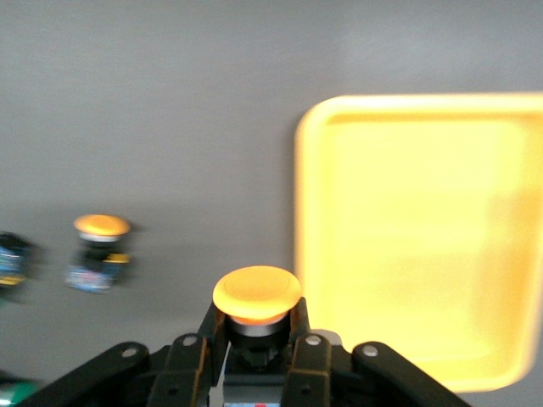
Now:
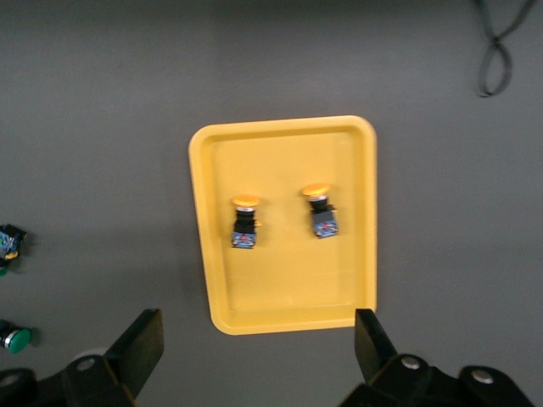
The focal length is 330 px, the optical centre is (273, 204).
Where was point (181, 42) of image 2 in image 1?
out of view
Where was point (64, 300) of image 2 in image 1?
[88, 343]
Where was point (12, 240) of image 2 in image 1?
[17, 258]
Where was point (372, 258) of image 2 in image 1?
[538, 299]
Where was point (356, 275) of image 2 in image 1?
[501, 319]
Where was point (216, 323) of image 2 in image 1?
hidden
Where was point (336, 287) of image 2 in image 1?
[470, 333]
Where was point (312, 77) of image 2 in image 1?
[486, 34]
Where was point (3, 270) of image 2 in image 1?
[0, 300]
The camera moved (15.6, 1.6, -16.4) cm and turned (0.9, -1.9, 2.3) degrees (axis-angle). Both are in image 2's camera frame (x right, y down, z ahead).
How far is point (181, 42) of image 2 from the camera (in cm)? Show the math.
In image 1: out of view, so can't triangulate
Estimated depth ≈ 46.6 cm
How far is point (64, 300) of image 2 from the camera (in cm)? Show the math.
In image 1: (88, 343)
Lens distortion: small
With the camera's turn undone = (88, 343) rotated by (-0.9, 1.9, -2.3) degrees = (107, 354)
Shift in y = 354 - 300 = 54 px
Pixels from centre = 354 - 204 = 150 px
Depth = (focal length * move down - pixels from centre * move ahead) / shift = (330 * 1.6 - 150 * (-16.4)) / 54 = (528 - (-2460)) / 54 = 2988 / 54 = 55.3 cm
